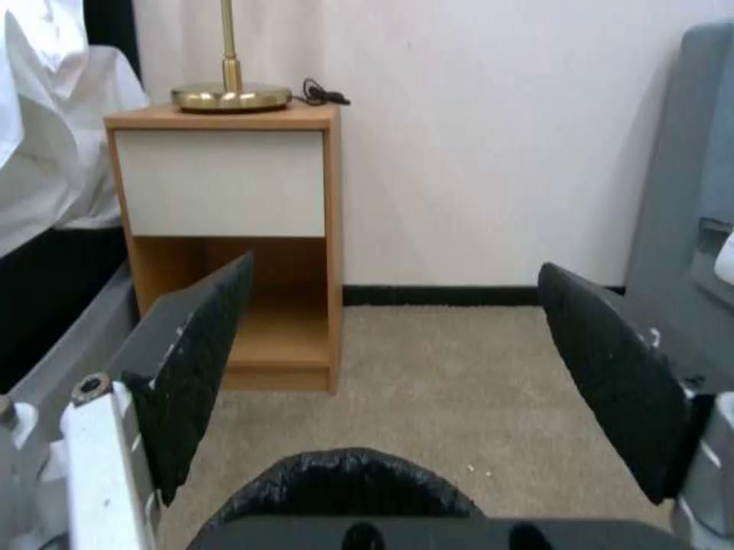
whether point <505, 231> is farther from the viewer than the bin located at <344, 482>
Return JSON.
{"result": true}
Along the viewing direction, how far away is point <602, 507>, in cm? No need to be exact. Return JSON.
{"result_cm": 61}
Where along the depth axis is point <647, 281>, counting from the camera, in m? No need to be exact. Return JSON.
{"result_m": 0.97}
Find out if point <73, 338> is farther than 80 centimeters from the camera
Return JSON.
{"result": false}
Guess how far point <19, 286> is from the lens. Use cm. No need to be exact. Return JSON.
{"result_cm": 53}
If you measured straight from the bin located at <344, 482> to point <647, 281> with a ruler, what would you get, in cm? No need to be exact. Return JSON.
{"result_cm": 101}
